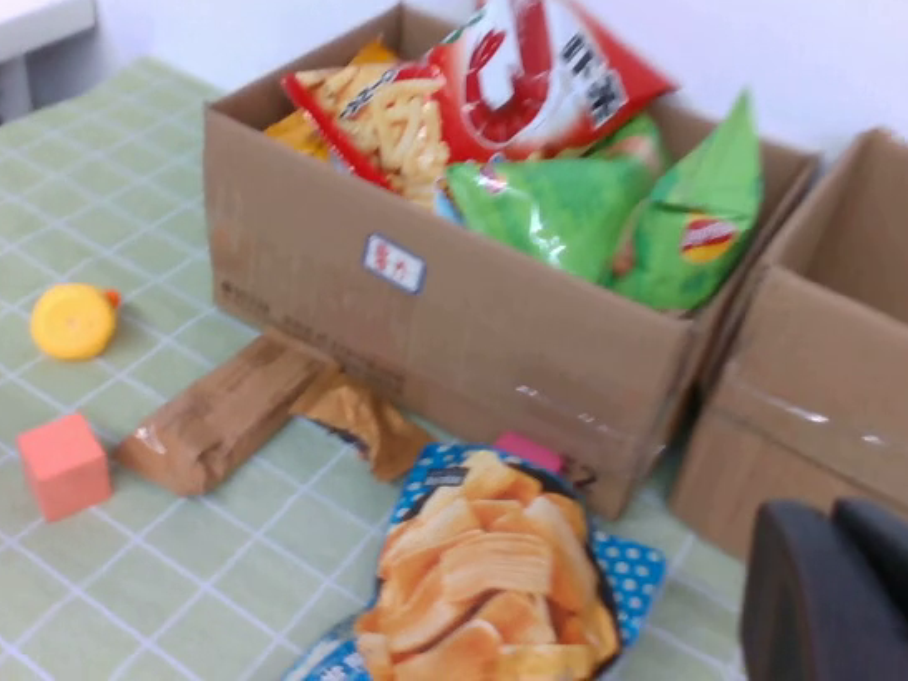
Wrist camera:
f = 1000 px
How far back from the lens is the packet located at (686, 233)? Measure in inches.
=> That's 18.6 inches.
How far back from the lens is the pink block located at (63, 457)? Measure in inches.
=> That's 20.7 inches.
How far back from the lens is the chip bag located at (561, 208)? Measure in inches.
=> That's 21.2 inches.
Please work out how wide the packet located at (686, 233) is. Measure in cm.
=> roughly 5.0 centimeters
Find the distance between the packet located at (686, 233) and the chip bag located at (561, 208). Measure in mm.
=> Just about 84 millimeters.
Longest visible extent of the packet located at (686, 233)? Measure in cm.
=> around 10.8 centimeters
